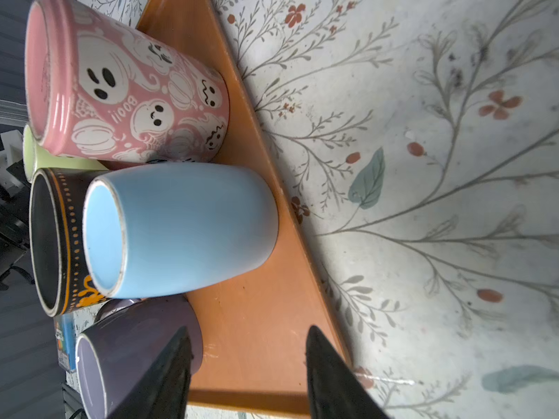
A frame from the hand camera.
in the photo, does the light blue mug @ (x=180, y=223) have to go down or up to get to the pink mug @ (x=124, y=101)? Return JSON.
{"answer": "up"}

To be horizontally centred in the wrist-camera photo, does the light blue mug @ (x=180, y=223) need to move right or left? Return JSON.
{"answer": "right"}

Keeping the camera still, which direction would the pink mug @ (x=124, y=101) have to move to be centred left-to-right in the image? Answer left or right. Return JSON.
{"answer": "right"}

